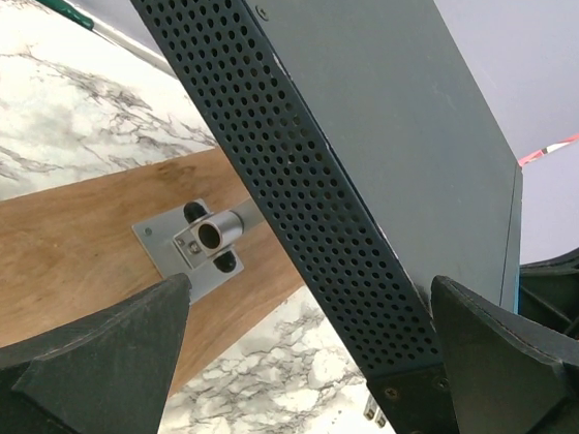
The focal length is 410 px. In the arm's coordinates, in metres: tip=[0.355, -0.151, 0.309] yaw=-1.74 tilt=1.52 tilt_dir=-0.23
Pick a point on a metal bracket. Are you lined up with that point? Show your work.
Metal bracket: at (166, 238)
Where the gripper would land if lowered straight down: (43, 408)
Gap right in the image ≈ 0.050 m
Gap up in the image ≈ 0.176 m
Image right, in the arm's axes = (cos(yaw), sin(yaw)) = (cos(-1.74), sin(-1.74)) = (-0.168, -0.986)
Image up, in the arm's axes = (-sin(yaw), cos(yaw)) = (0.986, -0.168)
Move = gap right * image right + gap up * image up = 0.050 * (-0.168, -0.986) + 0.176 * (0.986, -0.168) = (0.165, -0.079) m
New position = tip + move = (0.355, -0.151) + (0.165, -0.079) = (0.520, -0.230) m
Length of the move = sqrt(0.165^2 + (-0.079)^2) = 0.183 m
Lined up (within 0.02 m)? 0.183 >= 0.02, so no
